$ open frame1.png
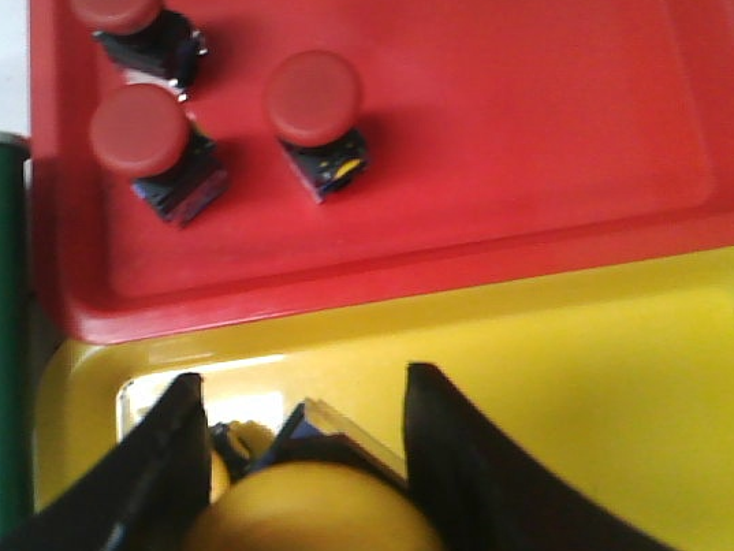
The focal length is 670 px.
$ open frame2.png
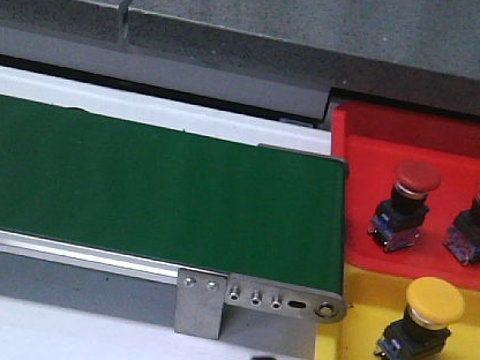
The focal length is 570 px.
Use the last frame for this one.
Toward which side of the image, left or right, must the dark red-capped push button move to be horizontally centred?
left

